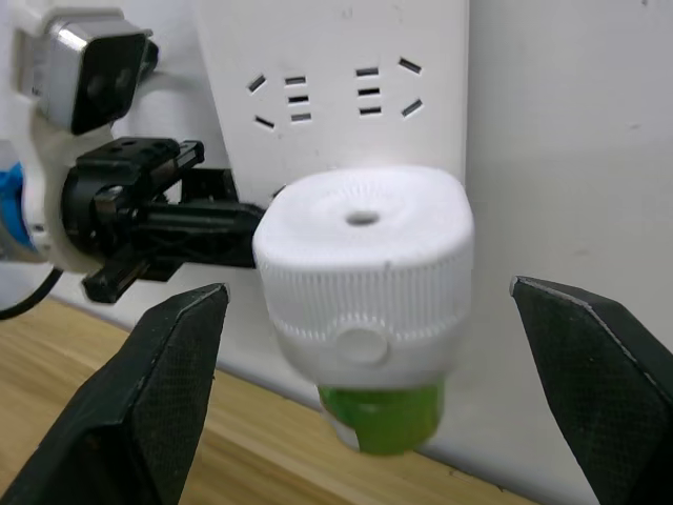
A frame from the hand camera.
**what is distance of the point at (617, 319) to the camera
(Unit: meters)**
0.072 m

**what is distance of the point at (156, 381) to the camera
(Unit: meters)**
0.065 m

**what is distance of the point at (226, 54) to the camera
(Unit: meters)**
0.134 m

